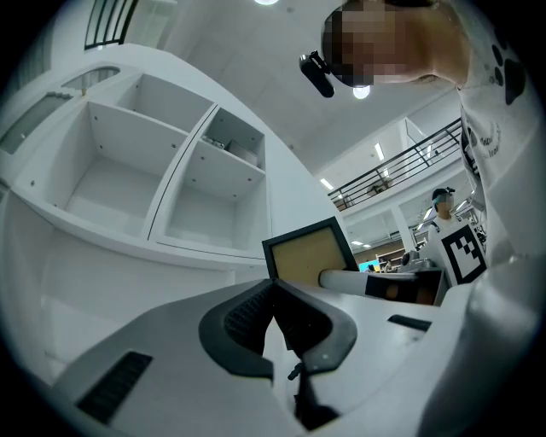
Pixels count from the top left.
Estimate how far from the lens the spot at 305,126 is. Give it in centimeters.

It's about 245.2 cm away.

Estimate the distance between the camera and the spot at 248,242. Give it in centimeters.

45.0 cm, roughly.

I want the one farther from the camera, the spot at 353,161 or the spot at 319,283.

The spot at 353,161 lies farther out.

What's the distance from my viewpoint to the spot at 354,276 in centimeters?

Somewhere near 11.3 cm.

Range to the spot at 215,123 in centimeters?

Roughly 52.8 cm.

